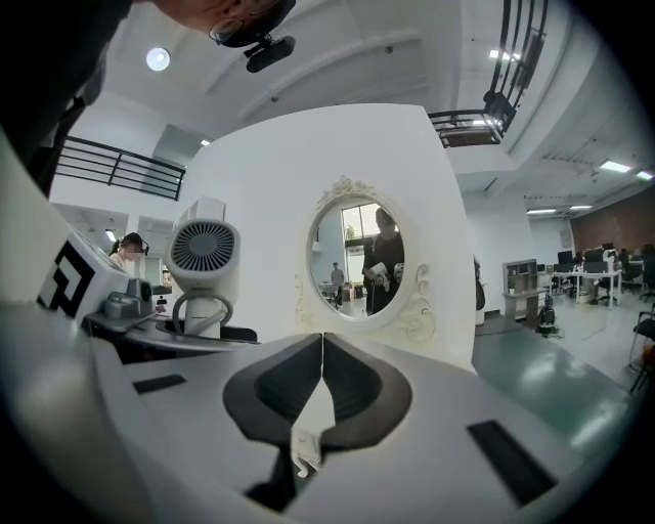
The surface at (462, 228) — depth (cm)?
48.3 cm
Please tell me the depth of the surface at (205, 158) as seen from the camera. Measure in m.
1.761 m
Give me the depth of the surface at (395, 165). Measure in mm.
594 mm
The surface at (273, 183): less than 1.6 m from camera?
Yes
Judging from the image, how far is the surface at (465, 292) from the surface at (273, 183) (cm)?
116.7 cm
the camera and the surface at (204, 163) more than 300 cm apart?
No
